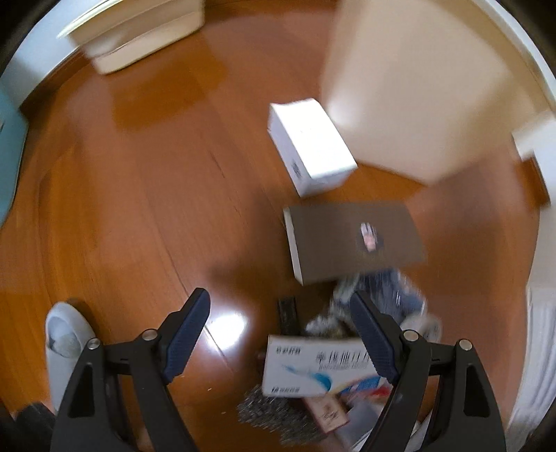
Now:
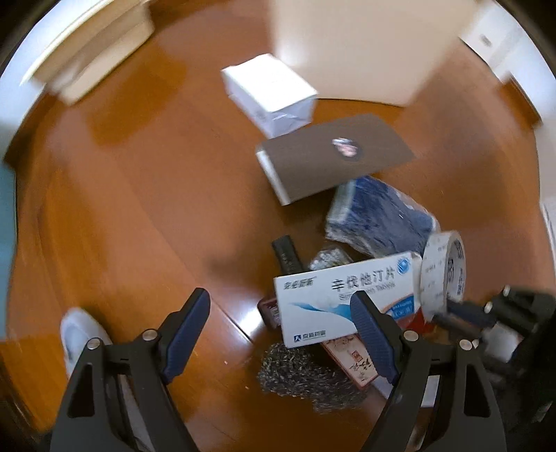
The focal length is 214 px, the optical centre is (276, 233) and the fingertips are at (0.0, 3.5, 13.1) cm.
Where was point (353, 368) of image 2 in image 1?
[322, 417]
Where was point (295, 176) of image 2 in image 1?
[314, 257]
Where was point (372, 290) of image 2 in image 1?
[346, 368]
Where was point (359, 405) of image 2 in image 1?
[317, 443]
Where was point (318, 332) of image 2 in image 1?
[293, 388]
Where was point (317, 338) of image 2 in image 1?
[291, 393]
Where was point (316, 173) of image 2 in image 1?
[334, 259]
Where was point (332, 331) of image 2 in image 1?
[305, 390]
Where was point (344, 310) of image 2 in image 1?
[319, 377]
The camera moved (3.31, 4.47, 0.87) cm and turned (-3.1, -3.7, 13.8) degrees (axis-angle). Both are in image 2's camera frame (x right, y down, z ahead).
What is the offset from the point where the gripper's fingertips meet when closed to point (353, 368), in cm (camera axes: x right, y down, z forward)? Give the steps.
Same point in image 1: (322, 417)
Lens distortion: too large to triangulate
Depth by eye ≈ 14.3 cm
Right of the camera ≈ 6.3 cm
Down from the camera ≈ 11.1 cm
From the fingertips = (right, down, depth) - fingertips = (6.3, 11.1, 14.3) - (0.0, 3.5, 13.1) = (6.3, 7.6, 1.2) cm
If I closed now, would that point be between the fingertips? no
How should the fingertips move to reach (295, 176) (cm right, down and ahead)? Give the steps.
Same point in image 1: (314, 257)
Lens distortion: small
With the camera's turn undone = (314, 257) rotated by (3.1, 3.7, -13.8) degrees = (331, 234)
Shift in y = 234 - 176 = 58 px
Pixels from centre = 234 - 233 = 1 px
Depth = (focal length × move down - pixels from centre × move ahead) / shift = (214 × 4.47 - 1 × 0.87) / 58 = (956.58 - 0.87) / 58 = 955.71 / 58 = 16.5 cm
Right of the camera ≈ 1.4 cm
Down from the camera ≈ -4.6 cm
From the fingertips = (right, down, depth) - fingertips = (1.4, -4.6, 16.5) - (0.0, 3.5, 13.1) = (1.4, -8.1, 3.4) cm
If I closed now, would that point be between the fingertips? no
